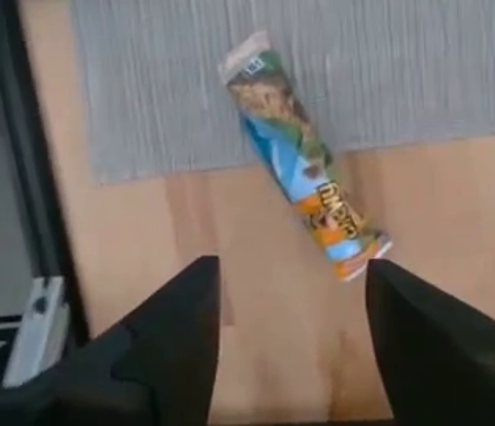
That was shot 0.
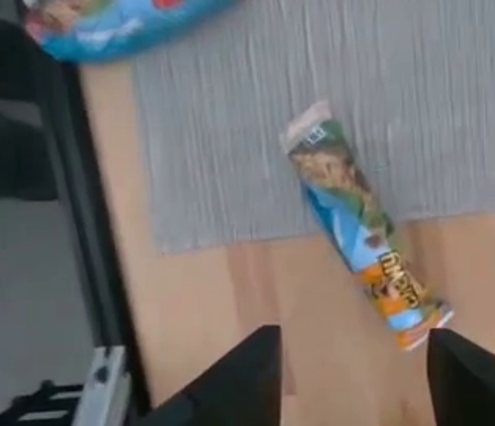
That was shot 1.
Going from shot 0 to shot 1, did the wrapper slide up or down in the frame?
down
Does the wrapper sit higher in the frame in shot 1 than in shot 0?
no
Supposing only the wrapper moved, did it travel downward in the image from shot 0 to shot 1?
yes
